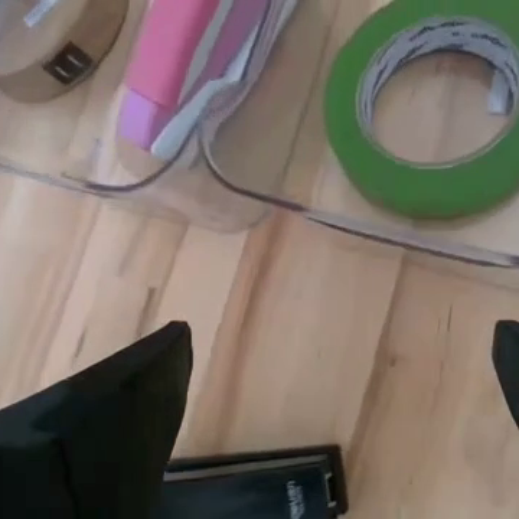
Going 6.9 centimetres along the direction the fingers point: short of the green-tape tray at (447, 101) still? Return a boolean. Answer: True
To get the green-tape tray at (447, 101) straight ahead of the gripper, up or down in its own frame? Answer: Up.
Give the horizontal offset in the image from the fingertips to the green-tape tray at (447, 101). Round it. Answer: Right: 7 centimetres.
